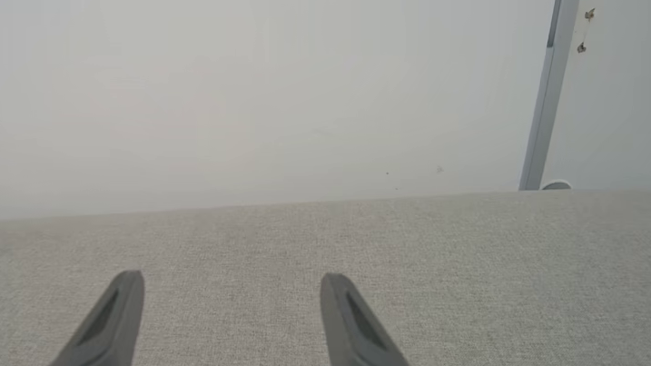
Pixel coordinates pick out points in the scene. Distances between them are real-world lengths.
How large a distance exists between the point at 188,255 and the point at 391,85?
1.122ft

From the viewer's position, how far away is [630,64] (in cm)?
62.9

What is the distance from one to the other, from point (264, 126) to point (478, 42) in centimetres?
26.4

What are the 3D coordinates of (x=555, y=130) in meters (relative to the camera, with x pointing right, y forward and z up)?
(0.289, 0.657, 0.066)

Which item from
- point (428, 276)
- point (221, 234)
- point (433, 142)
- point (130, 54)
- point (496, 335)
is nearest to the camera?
point (496, 335)

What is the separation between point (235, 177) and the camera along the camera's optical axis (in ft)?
1.997

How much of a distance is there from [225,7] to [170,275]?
334mm

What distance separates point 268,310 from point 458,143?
406 mm

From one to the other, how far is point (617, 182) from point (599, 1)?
9.73 inches

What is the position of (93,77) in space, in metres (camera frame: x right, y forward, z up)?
(-0.289, 0.531, 0.135)

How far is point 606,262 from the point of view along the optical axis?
0.352 m

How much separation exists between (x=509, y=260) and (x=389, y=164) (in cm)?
28.7

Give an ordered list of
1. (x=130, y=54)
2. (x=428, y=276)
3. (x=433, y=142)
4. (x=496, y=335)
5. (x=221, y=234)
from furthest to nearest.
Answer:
(x=433, y=142) → (x=130, y=54) → (x=221, y=234) → (x=428, y=276) → (x=496, y=335)

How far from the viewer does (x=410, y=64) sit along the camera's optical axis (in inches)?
22.50

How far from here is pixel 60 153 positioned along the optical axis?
566mm

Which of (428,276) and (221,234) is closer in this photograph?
(428,276)

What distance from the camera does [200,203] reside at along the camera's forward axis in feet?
2.025

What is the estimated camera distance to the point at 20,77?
0.521 metres

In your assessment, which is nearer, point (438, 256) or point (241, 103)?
point (438, 256)

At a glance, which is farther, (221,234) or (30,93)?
(30,93)

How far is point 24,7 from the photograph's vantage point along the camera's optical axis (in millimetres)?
489

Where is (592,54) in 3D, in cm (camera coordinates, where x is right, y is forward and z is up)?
(31.3, 61.9, 15.2)

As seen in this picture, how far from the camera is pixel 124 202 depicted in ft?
1.985
